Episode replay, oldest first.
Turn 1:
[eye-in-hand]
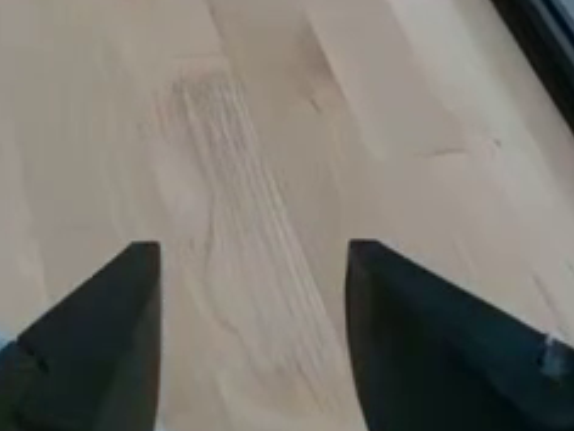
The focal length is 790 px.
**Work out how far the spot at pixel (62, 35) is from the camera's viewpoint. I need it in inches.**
11.4 inches

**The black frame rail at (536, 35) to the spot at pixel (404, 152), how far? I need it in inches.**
4.5 inches

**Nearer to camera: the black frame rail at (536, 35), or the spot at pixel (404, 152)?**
the spot at pixel (404, 152)

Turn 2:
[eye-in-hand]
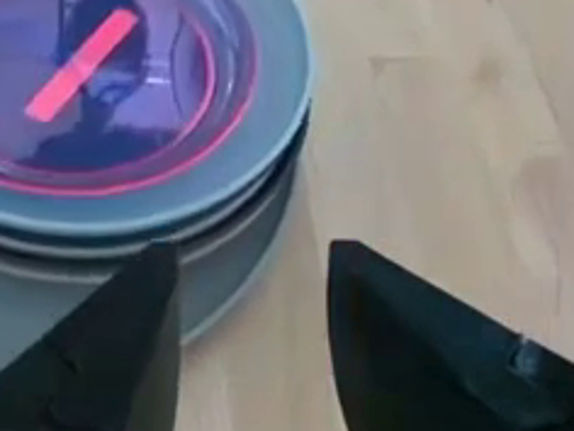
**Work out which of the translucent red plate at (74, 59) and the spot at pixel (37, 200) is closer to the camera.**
the spot at pixel (37, 200)

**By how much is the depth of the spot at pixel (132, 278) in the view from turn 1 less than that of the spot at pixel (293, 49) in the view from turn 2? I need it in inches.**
9.3 inches

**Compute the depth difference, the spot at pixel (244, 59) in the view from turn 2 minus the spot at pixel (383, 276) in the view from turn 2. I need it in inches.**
9.1 inches

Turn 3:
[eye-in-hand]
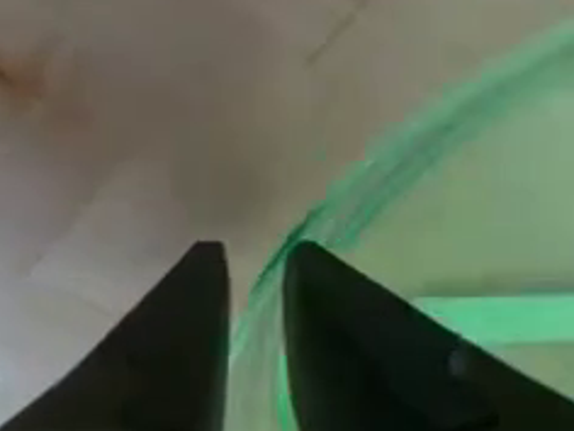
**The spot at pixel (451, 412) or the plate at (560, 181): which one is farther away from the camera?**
the plate at (560, 181)

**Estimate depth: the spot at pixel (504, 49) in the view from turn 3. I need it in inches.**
4.1 inches

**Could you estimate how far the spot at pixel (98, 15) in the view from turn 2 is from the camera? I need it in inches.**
13.2 inches

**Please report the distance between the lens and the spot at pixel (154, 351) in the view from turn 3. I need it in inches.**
2.8 inches

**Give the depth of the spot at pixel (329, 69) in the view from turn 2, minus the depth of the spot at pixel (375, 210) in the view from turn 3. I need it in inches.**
11.5 inches

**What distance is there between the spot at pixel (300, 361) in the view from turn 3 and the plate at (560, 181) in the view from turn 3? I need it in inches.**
2.1 inches

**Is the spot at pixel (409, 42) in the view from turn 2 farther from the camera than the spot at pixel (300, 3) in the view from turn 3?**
yes

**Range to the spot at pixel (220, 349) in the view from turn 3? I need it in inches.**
3.1 inches

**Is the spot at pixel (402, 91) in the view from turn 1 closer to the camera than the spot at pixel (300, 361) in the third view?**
no

